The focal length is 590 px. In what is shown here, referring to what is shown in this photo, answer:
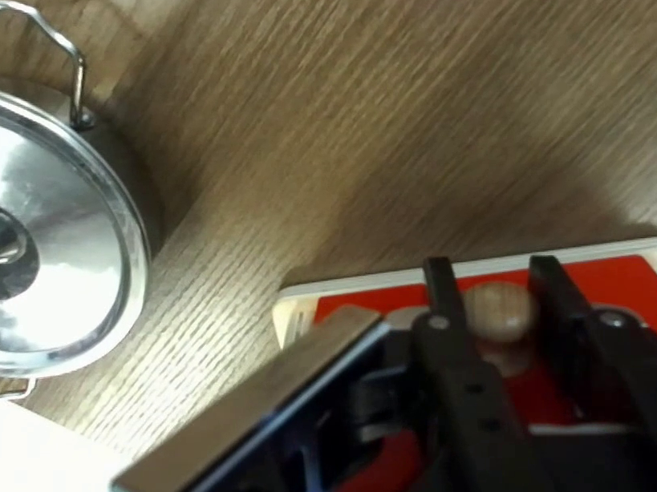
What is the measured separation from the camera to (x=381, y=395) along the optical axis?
0.118 metres

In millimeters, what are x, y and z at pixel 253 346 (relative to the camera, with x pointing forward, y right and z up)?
(242, -29, -40)

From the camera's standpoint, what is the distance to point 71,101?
7.25 inches

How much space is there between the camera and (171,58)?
0.191m

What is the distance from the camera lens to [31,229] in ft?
0.626

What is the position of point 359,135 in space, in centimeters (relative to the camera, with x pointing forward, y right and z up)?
(19.3, 1.1, 3.6)

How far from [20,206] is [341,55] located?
0.106 meters

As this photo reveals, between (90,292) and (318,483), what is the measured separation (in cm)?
12.5

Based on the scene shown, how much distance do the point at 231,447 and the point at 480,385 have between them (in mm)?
40

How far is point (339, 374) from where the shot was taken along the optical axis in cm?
10.9

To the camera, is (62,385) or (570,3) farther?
(62,385)

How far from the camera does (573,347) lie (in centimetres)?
12.0

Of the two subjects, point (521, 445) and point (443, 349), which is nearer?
point (521, 445)

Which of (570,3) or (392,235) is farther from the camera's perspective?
(392,235)

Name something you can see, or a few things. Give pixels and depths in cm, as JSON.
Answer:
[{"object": "round wooden knob", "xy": [501, 311], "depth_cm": 13.7}]

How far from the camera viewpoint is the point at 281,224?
0.700 ft

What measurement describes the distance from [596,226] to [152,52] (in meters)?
0.157

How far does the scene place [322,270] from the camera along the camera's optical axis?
0.722 ft
